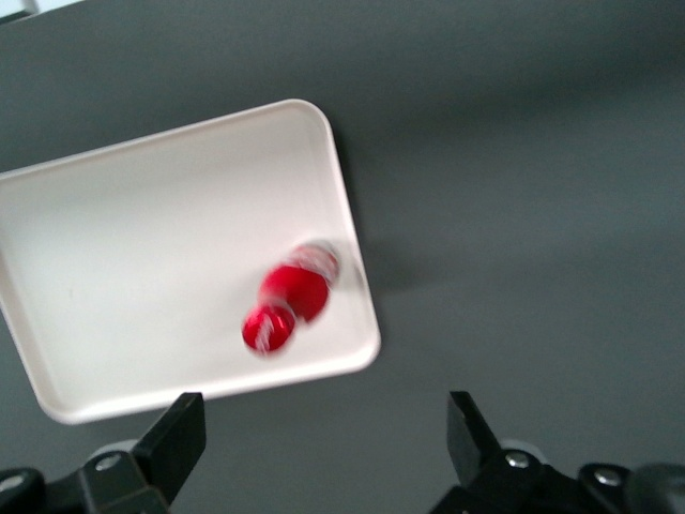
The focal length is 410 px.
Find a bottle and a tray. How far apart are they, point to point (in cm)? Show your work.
Bottle: pixel (287, 302), depth ~ 29.5 cm
Tray: pixel (128, 246), depth ~ 39.5 cm
Difference across the image ~ 17.3 cm
Depth difference = 39.5 - 29.5 = 10.0 cm
Distance = sqrt(difference across the image**2 + depth difference**2) = sqrt(17.3**2 + 10.0**2) = 20.0 cm
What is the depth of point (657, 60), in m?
0.336
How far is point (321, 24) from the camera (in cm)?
34.8
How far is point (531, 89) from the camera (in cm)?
34.6
